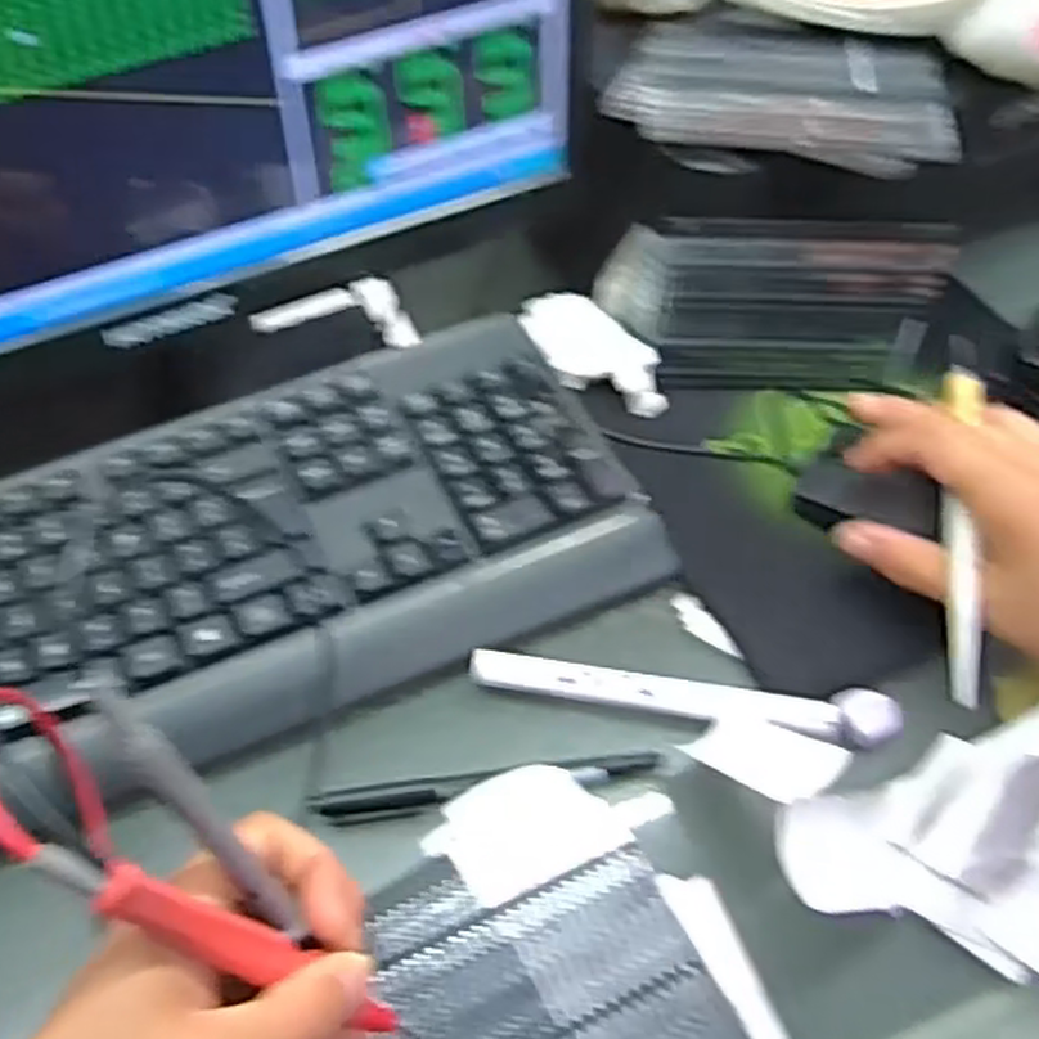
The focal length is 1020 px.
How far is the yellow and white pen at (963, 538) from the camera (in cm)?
41.0
